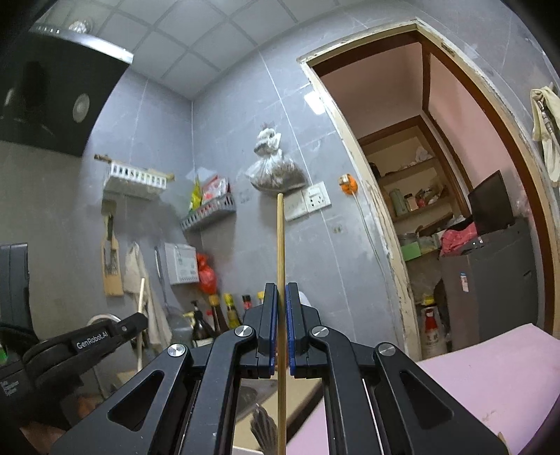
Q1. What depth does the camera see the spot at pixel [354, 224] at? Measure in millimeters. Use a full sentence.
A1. The camera is separated from the spot at pixel [354, 224] by 646 mm.

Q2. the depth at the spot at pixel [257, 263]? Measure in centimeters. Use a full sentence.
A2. In camera coordinates, the spot at pixel [257, 263] has a depth of 81.1 cm.

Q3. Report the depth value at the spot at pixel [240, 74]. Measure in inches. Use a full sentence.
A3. The spot at pixel [240, 74] has a depth from the camera of 39.6 in.

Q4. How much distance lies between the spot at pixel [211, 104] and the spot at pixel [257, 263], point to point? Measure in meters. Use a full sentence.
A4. The spot at pixel [211, 104] and the spot at pixel [257, 263] are 0.997 m apart.

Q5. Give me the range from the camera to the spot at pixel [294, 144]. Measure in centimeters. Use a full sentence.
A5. Looking through the camera, the spot at pixel [294, 144] is about 77.5 cm away.

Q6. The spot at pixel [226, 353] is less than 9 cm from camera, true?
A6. yes

